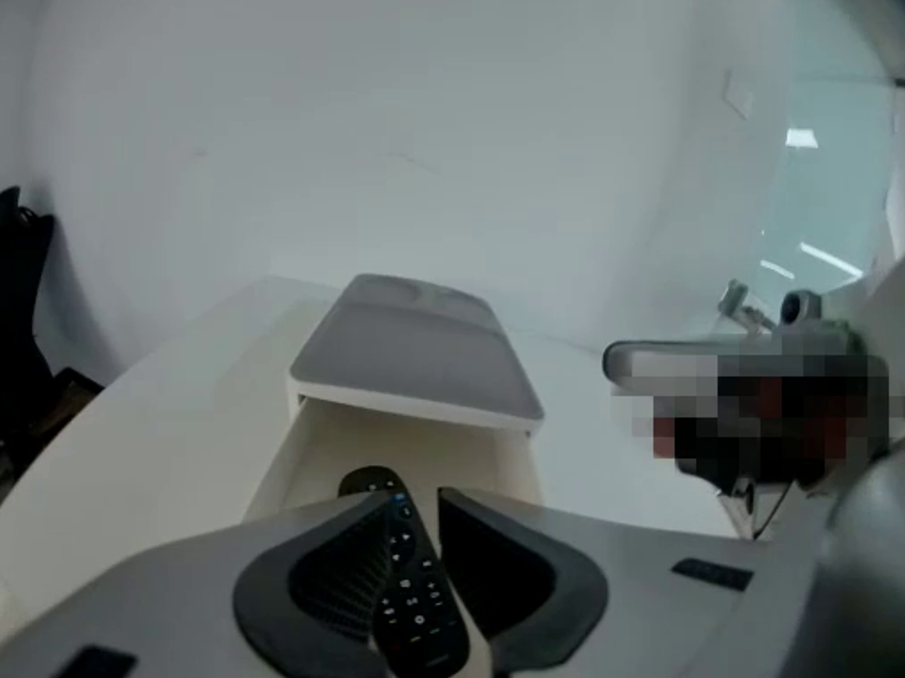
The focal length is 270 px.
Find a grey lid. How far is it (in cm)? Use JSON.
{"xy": [415, 355], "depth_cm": 22.3}
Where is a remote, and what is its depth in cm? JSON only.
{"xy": [418, 595], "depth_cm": 11.7}
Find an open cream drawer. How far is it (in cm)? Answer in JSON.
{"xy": [311, 466], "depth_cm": 21.1}
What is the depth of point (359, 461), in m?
0.225
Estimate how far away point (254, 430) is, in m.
0.229
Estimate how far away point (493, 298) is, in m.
0.504
